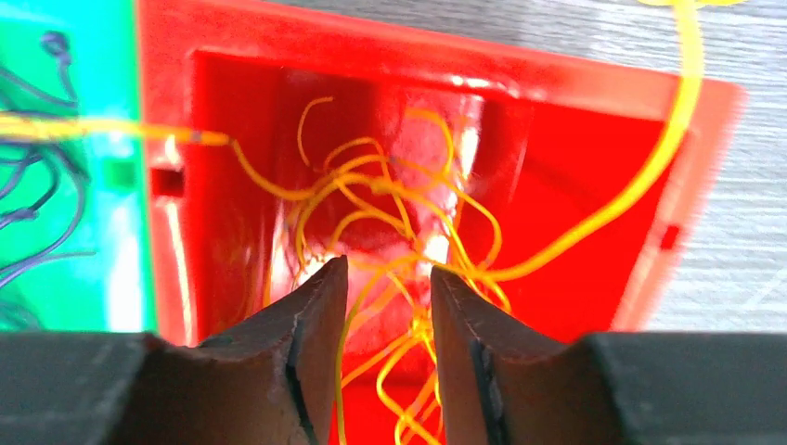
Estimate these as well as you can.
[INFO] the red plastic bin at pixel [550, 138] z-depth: 141 mm
